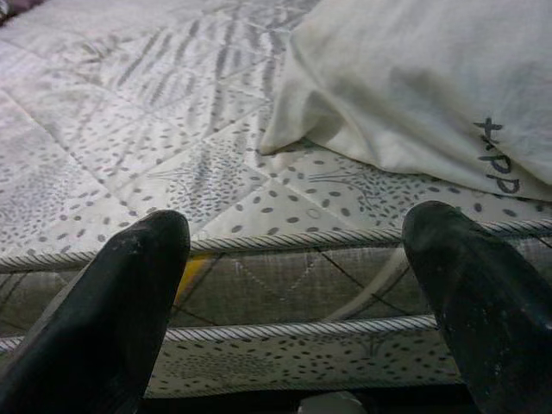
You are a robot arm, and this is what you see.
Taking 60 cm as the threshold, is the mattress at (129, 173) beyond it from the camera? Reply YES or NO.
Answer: NO
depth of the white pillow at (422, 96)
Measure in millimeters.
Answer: About 238 mm
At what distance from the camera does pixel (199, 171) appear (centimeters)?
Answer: About 32.0 cm
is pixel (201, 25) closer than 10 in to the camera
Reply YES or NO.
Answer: NO
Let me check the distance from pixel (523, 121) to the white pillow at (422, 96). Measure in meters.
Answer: About 0.062 m
